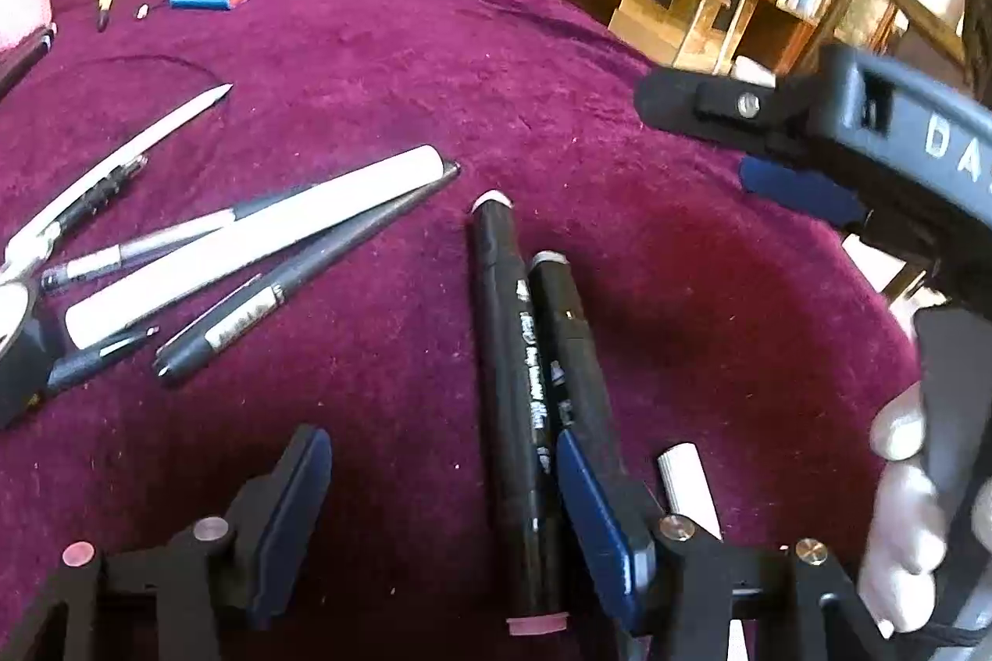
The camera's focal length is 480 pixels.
Q: Suppose the purple cloth at (743, 339) gets flicked horizontally so it leaves the picture as soon as possible. Does it go right or left?
A: Right.
Q: In which direction, left or right, would the purple cloth at (743, 339) travel across the frame if it were taken away from the middle?
A: Right.
